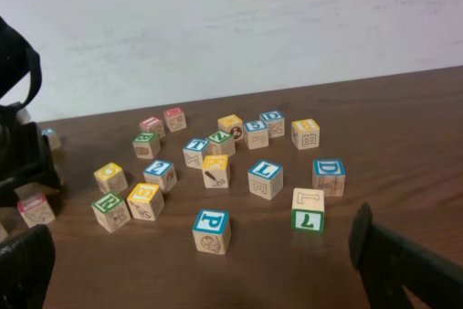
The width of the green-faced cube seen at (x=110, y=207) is 0.04 m.
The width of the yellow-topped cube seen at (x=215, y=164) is 0.03 m.
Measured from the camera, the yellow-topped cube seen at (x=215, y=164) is 0.37 m away.
